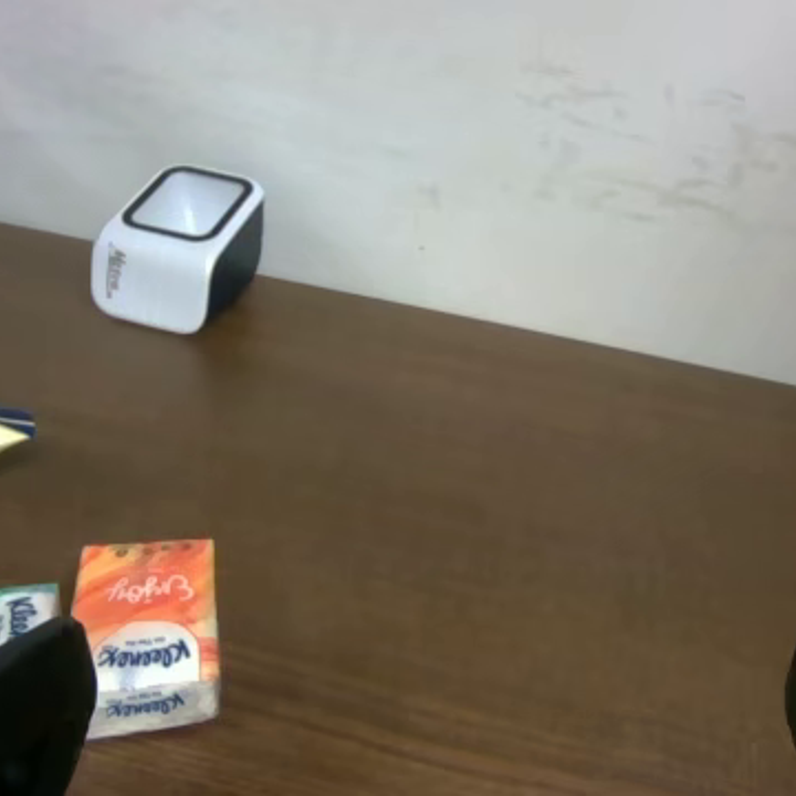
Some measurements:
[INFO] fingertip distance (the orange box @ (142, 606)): 21 centimeters
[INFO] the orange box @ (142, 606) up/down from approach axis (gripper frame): down 11 centimeters
